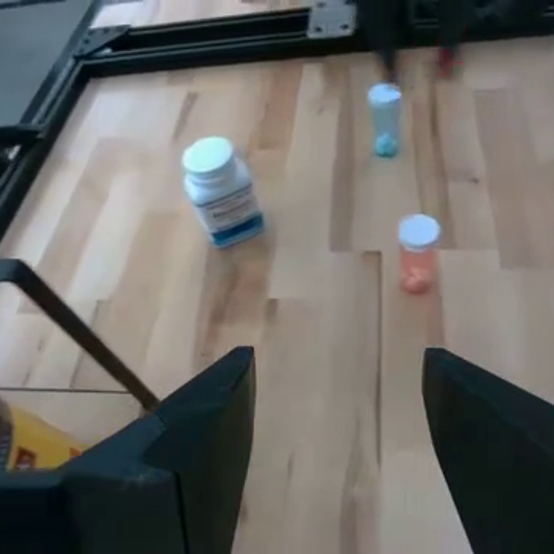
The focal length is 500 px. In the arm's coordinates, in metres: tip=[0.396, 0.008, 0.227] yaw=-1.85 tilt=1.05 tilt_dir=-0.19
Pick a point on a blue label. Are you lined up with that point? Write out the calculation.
Blue label: pixel (217, 188)
Going straight down, the gripper lands: below the picture
Offset right in the picture ≈ -0.089 m
Offset up in the picture ≈ 0.232 m
Picture right, in the arm's axes = (cos(yaw), sin(yaw)) = (cos(-1.85), sin(-1.85)) = (-0.276, -0.961)
Picture up, in the arm's axes = (-sin(yaw), cos(yaw)) = (0.961, -0.276)
Move = offset right * picture right + offset up * picture up = -0.089 * (-0.276, -0.961) + 0.232 * (0.961, -0.276) = (0.248, 0.021) m
Goal = tip + move = (0.396, 0.008) + (0.248, 0.021) = (0.644, 0.029) m
Distance to move = sqrt(0.248^2 + 0.021^2) = 0.249 m
Lined up (within 0.02 m)? 0.249 >= 0.02, so no
